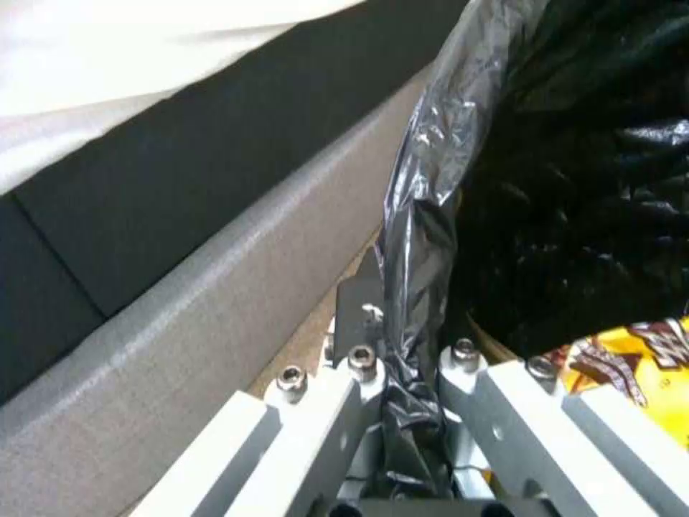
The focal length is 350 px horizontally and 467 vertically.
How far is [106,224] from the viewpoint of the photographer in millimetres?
317

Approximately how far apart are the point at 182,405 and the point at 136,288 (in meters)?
0.127

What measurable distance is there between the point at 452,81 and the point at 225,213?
33.5cm

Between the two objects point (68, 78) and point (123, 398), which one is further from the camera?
point (123, 398)

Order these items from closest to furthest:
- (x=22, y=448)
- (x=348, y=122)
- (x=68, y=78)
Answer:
1. (x=68, y=78)
2. (x=22, y=448)
3. (x=348, y=122)

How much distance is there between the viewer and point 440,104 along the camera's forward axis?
4.02 inches

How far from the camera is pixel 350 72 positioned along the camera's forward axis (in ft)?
1.496

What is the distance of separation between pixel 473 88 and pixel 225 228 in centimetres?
34.6

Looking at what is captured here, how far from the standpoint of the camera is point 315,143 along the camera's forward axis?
452 millimetres

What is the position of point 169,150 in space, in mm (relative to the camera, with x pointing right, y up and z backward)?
(-165, 80, -333)

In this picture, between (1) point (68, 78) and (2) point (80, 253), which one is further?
(2) point (80, 253)

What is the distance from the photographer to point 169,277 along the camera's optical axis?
0.371 metres

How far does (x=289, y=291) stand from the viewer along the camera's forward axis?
0.494 metres

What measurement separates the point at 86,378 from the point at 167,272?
0.103m

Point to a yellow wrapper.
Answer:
(646, 374)

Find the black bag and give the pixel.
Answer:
(413, 273)

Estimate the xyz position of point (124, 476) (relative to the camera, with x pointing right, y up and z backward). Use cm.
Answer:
(-25.0, -18.5, -40.0)

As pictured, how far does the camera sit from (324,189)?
47.6cm

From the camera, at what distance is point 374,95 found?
0.503m
